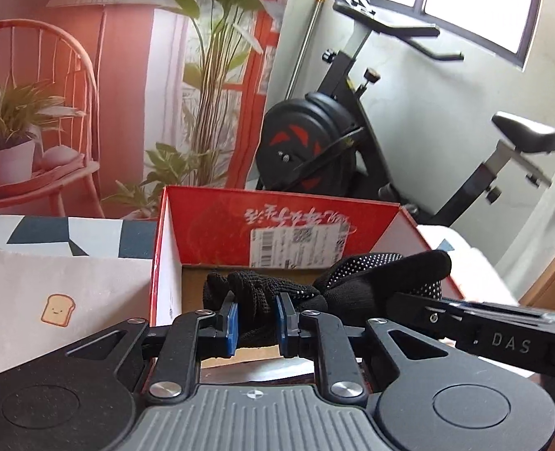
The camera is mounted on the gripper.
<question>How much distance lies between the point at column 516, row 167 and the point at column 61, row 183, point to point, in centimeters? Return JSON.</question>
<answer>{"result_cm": 125.8}</answer>
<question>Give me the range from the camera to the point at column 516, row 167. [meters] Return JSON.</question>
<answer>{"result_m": 0.775}</answer>
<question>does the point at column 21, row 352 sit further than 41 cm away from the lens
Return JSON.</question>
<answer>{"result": false}</answer>
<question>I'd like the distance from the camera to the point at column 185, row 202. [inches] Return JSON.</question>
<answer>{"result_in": 11.7}</answer>
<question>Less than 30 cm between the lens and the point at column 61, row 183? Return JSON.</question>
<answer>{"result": false}</answer>
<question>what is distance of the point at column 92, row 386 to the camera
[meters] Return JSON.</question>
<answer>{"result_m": 0.053}</answer>
